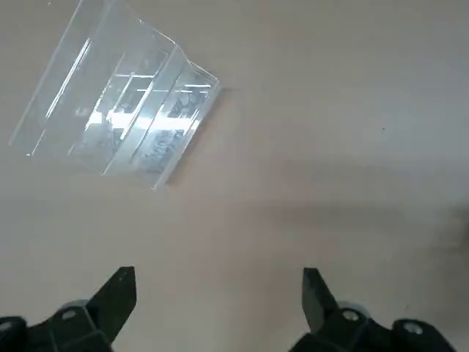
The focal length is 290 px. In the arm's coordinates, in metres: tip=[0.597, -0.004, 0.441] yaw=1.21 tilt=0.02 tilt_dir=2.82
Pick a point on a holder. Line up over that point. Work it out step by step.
Holder: at (116, 127)
Going straight down, the gripper lands at: (235, 182)
Gap right in the image ≈ -0.190 m
Gap up in the image ≈ 0.105 m
Image right, in the arm's axes = (cos(yaw), sin(yaw)) = (cos(1.21), sin(1.21)) = (0.353, 0.936)
Image up, in the arm's axes = (-sin(yaw), cos(yaw)) = (-0.936, 0.353)
Move = gap right × image right + gap up × image up = -0.190 × (0.353, 0.936) + 0.105 × (-0.936, 0.353) = (-0.165, -0.141) m
Goal = tip + move = (0.597, -0.004) + (-0.165, -0.141) = (0.432, -0.145) m
Length of the move = √((-0.165)² + (-0.141)²) = 0.217 m
Already lined up (within 0.02 m)? 0.217 ≥ 0.02, so no
